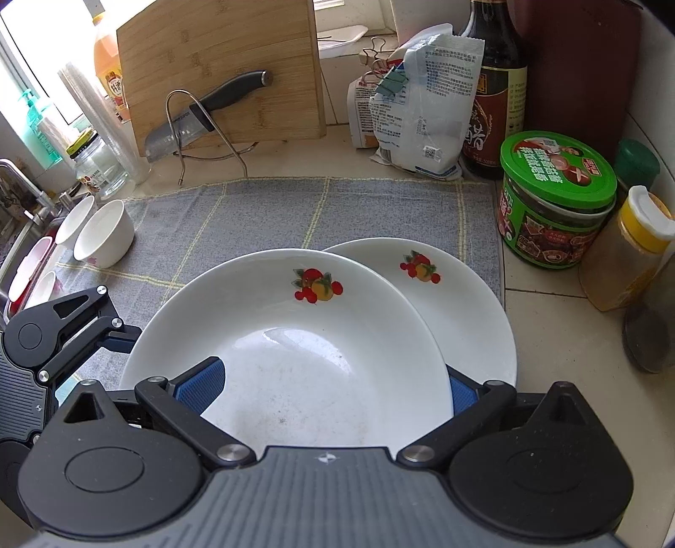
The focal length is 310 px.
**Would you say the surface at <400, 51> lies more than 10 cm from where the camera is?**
Yes

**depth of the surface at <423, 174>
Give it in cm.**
30.9 cm

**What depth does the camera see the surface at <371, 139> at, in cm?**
34.1 cm

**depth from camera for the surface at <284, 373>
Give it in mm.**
153 mm

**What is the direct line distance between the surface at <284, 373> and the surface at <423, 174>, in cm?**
25.9 cm

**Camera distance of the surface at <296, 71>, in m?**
0.264 m

